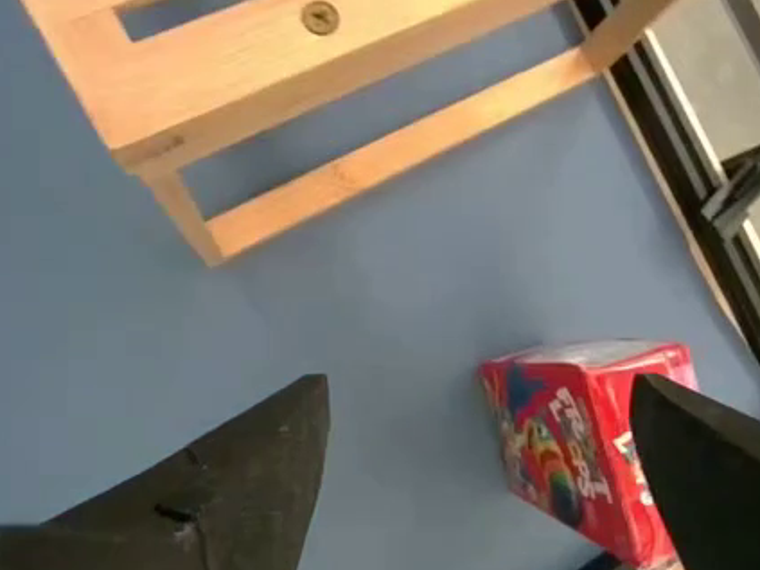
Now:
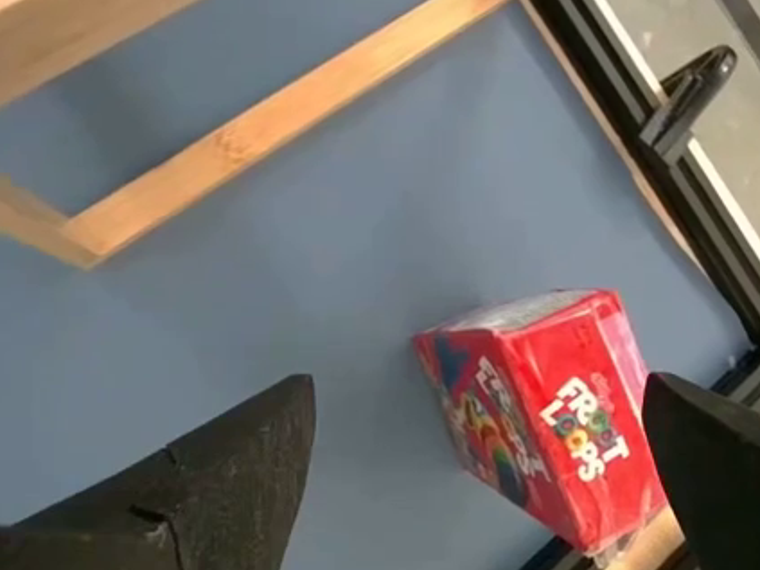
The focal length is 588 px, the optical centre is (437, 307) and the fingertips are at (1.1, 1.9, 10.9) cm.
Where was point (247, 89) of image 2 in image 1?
[364, 127]
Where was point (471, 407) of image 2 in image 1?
[535, 432]
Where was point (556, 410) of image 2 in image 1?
[627, 440]
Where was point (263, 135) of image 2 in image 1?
[374, 170]
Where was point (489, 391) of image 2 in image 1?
[561, 418]
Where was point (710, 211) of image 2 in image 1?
[757, 286]
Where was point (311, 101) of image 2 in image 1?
[419, 145]
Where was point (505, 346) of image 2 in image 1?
[589, 380]
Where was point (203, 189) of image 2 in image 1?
[318, 210]
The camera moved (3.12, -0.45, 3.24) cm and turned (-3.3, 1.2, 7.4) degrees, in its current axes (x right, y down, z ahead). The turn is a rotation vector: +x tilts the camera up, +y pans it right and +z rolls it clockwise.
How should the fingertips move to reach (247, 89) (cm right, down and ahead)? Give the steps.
In image 1: (364, 127)
Lens distortion: small
Without the rotation = (364, 127) rotated by (3.3, -1.2, -7.4) degrees = (325, 101)
Shift in x = 325 - 247 = 78 px
Pixels from centre = 325 - 437 = -112 px
Depth = (focal length * move right - pixels from centre * move ahead) / shift = (588 * 3.12 - (-112) * 3.24) / 78 = (1834.56 - (-362.88)) / 78 = 2197.44 / 78 = 28.2 cm
Right of the camera = (x - centre x) * depth / focal length = (247 - 437) * 28.2 / 588 = -9.1 cm
Down from the camera = (y - centre y) * depth / focal length = (89 - 307) * 28.2 / 588 = -10.5 cm
From the fingertips = (right, down, depth) - fingertips = (-9.1, -10.5, 28.2) - (1.1, 1.9, 10.9) = (-10.2, -12.4, 17.3) cm
Between the fingers? no
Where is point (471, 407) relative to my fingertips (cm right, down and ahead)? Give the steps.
In image 1: (535, 432)
Lens distortion: small
Without the rotation = (535, 432) rotated by (3.3, -1.2, -7.4) degrees = (534, 384)
Shift in x = 534 - 471 = 63 px
Pixels from centre = 534 - 437 = 97 px
Depth = (focal length * move right - pixels from centre * move ahead) / shift = (588 * 3.12 - 97 * 3.24) / 63 = (1834.56 - 314.28) / 63 = 1520.28 / 63 = 24.1 cm
Right of the camera = (x - centre x) * depth / focal length = (471 - 437) * 24.1 / 588 = 1.4 cm
Down from the camera = (y - centre y) * depth / focal length = (407 - 307) * 24.1 / 588 = 4.1 cm
From the fingertips = (right, down, depth) - fingertips = (1.4, 4.1, 24.1) - (1.1, 1.9, 10.9) = (0.3, 2.2, 13.2) cm
Between the fingers? no
